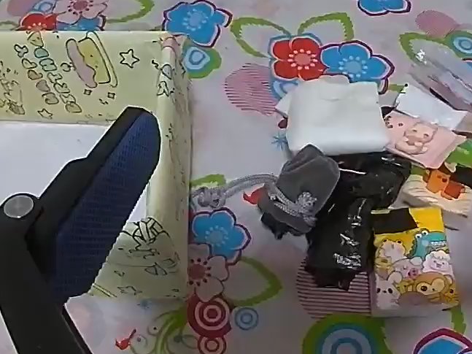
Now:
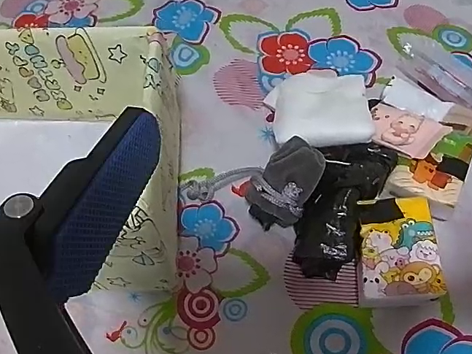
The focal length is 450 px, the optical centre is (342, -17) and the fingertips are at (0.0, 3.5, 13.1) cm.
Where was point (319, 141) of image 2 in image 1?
[333, 149]
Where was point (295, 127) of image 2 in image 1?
[309, 134]
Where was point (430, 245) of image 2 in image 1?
[443, 256]
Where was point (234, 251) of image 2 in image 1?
[246, 259]
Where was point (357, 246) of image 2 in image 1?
[370, 256]
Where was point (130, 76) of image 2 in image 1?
[142, 81]
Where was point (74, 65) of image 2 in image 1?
[84, 69]
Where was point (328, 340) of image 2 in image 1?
[340, 349]
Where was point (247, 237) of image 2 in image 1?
[259, 245]
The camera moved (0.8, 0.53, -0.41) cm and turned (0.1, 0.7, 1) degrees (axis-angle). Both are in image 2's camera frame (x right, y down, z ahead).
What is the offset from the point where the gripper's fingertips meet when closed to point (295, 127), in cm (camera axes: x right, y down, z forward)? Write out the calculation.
Match in image 1: (309, 134)
Lens distortion: small
Corrected for the turn = (309, 134) rotated by (-0.1, -0.7, -1) degrees = (306, 136)
Disparity in x = 306 - 295 = 11 px
Pixels from centre = 306 - 342 = -36 px
Depth = (focal length * move right - pixels from centre * move ahead) / disparity = (450 * 0.8 - (-36) * (-0.41)) / 11 = (360 - 14.76) / 11 = 345.24 / 11 = 31.4 cm
Right of the camera ≈ -3.4 cm
Down from the camera ≈ 10.4 cm
Offset = (right, down, depth) - fingertips = (-3.4, 10.4, 31.4) - (0.0, 3.5, 13.1) = (-3.4, 6.9, 18.3) cm
Between the fingers? no
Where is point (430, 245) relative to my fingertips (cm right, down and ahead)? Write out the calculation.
Match in image 1: (443, 256)
Lens distortion: too large to triangulate
Depth by eye ≈ 24.4 cm
Right of the camera ≈ 5.5 cm
Down from the camera ≈ 16.4 cm
Offset = (right, down, depth) - fingertips = (5.5, 16.4, 24.4) - (0.0, 3.5, 13.1) = (5.5, 12.9, 11.3) cm
Between the fingers? no
